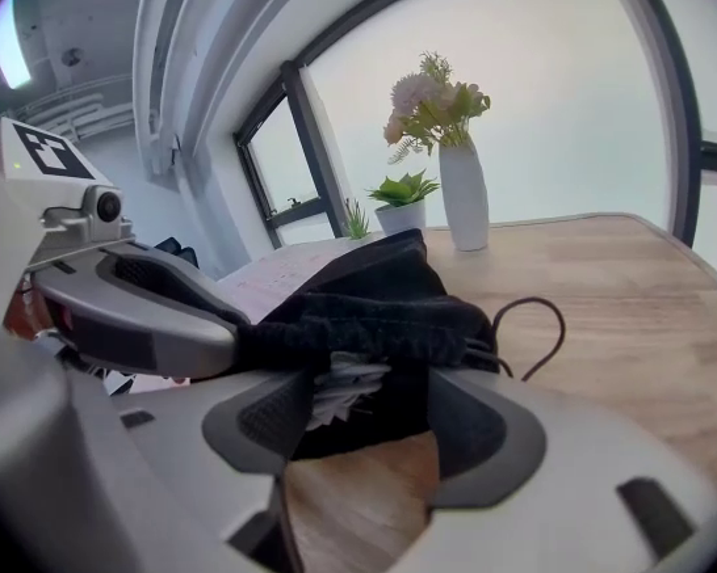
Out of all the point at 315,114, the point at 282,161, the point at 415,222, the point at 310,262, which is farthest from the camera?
the point at 282,161

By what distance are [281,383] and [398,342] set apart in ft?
0.16

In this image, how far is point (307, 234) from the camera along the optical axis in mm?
1528

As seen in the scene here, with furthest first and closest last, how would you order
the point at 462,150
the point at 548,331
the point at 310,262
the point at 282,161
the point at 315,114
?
the point at 282,161, the point at 315,114, the point at 310,262, the point at 462,150, the point at 548,331

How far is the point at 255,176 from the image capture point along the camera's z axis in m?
1.53

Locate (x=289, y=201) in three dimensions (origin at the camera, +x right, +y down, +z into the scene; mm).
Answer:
(-570, -685, 1486)

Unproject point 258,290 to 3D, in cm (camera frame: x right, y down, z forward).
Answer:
(-27.4, 1.4, 51.5)

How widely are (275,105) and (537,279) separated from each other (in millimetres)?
1653

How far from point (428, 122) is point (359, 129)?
0.86m

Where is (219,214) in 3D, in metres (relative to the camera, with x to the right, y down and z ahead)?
(-1.390, -0.685, 1.685)

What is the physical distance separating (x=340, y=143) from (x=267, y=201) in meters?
1.01

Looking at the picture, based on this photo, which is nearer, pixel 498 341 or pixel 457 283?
pixel 498 341

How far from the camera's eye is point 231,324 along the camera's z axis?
0.09 meters

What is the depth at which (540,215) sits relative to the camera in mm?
590

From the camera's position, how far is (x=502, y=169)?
596 millimetres

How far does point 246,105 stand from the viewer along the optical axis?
1018 millimetres

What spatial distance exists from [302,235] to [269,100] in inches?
41.43

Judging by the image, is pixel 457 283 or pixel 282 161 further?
pixel 282 161

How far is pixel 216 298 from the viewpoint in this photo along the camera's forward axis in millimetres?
97

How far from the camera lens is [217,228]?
1.94 metres

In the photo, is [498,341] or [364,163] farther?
[364,163]

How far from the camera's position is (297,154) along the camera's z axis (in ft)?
3.80

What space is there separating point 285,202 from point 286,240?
375 millimetres
